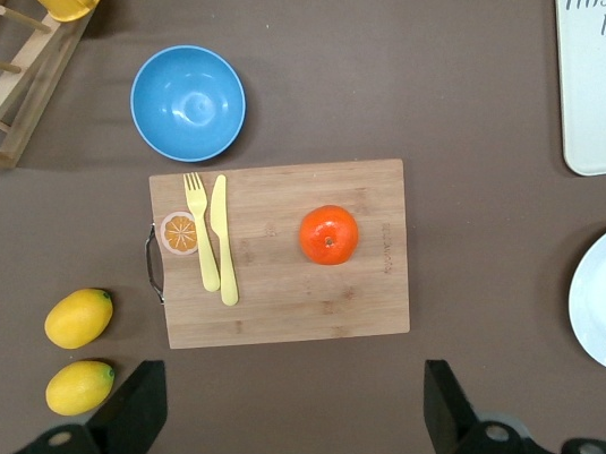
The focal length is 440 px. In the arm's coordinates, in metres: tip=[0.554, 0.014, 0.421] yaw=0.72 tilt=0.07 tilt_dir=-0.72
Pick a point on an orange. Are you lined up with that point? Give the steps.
Orange: pixel (329, 228)
Spot straight below the gripper: (313, 201)
Gap right in the picture ≈ 0.019 m
Gap up in the picture ≈ -0.024 m
Picture right, in the arm's axes = (cos(yaw), sin(yaw)) = (cos(0.72), sin(0.72)) = (0.752, 0.659)
Picture up, in the arm's axes = (-sin(yaw), cos(yaw)) = (-0.659, 0.752)
Move = gap right × picture right + gap up × picture up = 0.019 × (0.752, 0.659) + (-0.024) × (-0.659, 0.752) = (0.030, -0.006) m
New position = tip + move = (0.554, 0.014) + (0.030, -0.006) = (0.584, 0.008) m
Length of the move = √(0.030² + (-0.006)²) = 0.031 m
Lined up (within 0.02 m)? 0.031 ≥ 0.02, so no
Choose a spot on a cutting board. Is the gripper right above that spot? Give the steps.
Cutting board: pixel (293, 300)
Spot straight below the gripper: (313, 201)
Gap right in the picture ≈ -0.029 m
Gap up in the picture ≈ -0.133 m
Picture right, in the arm's axes = (cos(yaw), sin(yaw)) = (cos(0.72), sin(0.72)) = (0.752, 0.659)
Picture up, in the arm's axes = (-sin(yaw), cos(yaw)) = (-0.659, 0.752)
Move = gap right × picture right + gap up × picture up = -0.029 × (0.752, 0.659) + (-0.133) × (-0.659, 0.752) = (0.066, -0.119) m
New position = tip + move = (0.554, 0.014) + (0.066, -0.119) = (0.620, -0.105) m
Length of the move = √(0.066² + (-0.119)²) = 0.136 m
Lined up (within 0.02 m)? 0.136 ≥ 0.02, so no
